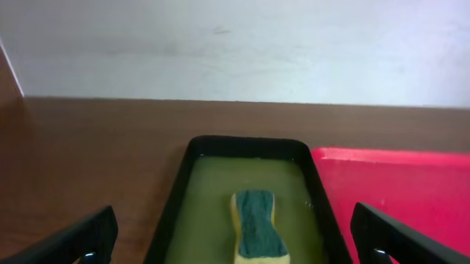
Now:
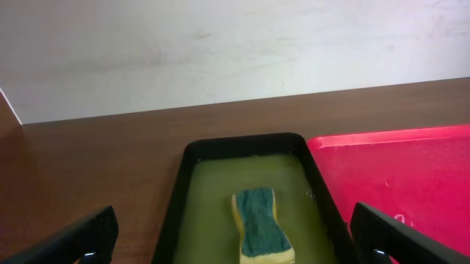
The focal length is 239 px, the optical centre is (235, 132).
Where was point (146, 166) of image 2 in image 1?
[147, 155]
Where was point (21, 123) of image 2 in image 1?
[23, 94]
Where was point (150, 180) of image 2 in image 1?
[150, 169]
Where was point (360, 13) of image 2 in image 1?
[376, 32]
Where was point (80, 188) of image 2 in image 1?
[78, 168]
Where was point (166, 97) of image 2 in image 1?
[173, 87]
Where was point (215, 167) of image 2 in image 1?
[216, 164]
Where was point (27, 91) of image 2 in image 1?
[33, 62]
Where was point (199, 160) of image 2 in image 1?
[201, 155]
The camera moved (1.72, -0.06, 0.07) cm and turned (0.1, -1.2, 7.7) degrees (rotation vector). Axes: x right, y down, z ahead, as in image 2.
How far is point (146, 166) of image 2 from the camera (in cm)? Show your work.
Match in image 1: (147, 155)
Lens distortion: small
Without the rotation = (147, 155) rotated by (-0.1, 1.2, -7.7) degrees = (156, 166)
Disparity in x = 156 - 146 = 10 px
Pixels from centre = 156 - 235 = -79 px
Depth = (focal length * move right - pixels from centre * move ahead) / disparity = (239 * 1.72 - (-79) * 0.07) / 10 = (411.08 - (-5.53)) / 10 = 416.61 / 10 = 41.7 cm
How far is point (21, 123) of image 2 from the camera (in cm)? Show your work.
Match in image 1: (23, 94)
Lens distortion: small
Without the rotation = (23, 94) rotated by (-0.1, 1.2, -7.7) degrees = (29, 123)
Disparity in x = 29 - 21 = 8 px, too small to triangulate
Depth by eye ≈ 62.5 cm
